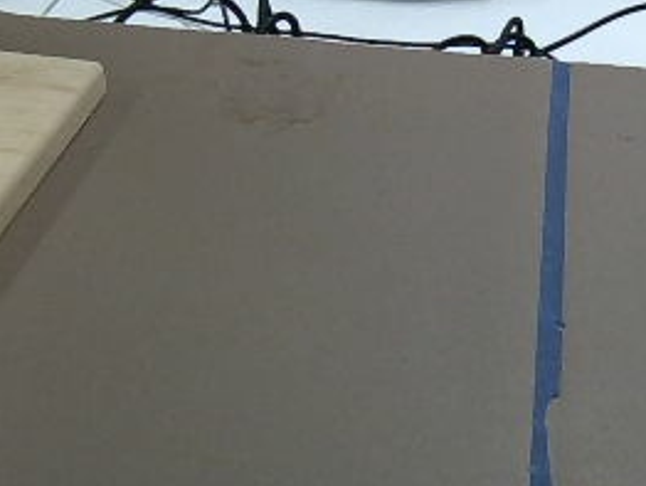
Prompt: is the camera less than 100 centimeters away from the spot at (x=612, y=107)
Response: yes

